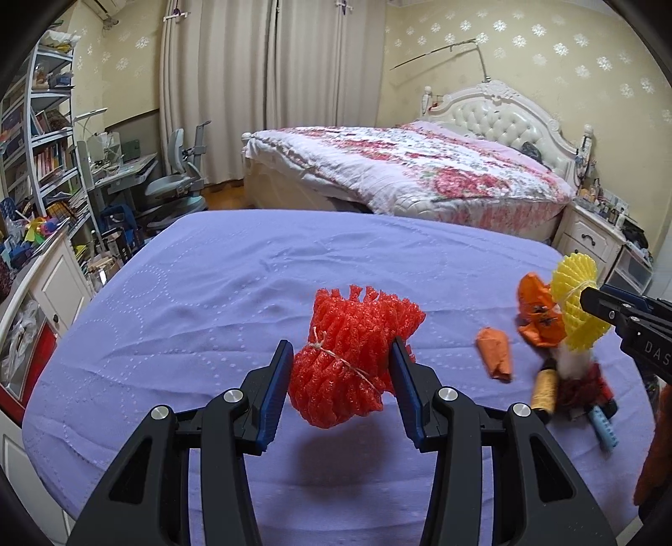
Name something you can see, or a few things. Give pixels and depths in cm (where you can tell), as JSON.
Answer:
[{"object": "orange wrapper", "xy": [494, 353], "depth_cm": 19.4}, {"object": "purple cloth-covered table", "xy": [251, 272], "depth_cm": 29.0}, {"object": "red foam net", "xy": [353, 357]}]

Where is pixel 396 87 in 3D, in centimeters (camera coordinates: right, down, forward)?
(73.0, -250.5, 256.1)

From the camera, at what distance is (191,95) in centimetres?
164.3

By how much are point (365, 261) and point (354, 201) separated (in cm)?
36.2

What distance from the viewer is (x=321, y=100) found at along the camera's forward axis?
2303 millimetres

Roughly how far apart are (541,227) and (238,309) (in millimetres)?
1546

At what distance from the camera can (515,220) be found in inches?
33.47

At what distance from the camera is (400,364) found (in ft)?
0.30

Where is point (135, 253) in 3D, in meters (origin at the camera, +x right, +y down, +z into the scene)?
(-1.298, -0.182, 1.251)

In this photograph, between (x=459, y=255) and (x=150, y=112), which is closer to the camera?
(x=459, y=255)

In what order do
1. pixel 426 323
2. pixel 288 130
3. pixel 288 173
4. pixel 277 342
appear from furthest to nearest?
pixel 288 130
pixel 288 173
pixel 426 323
pixel 277 342

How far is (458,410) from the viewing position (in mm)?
64

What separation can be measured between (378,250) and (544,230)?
1.48m

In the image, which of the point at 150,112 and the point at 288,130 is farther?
the point at 150,112

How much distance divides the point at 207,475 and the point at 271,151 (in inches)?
53.59

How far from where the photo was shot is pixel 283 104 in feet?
7.02

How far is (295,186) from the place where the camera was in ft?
3.33

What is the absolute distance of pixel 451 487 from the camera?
0.04 metres
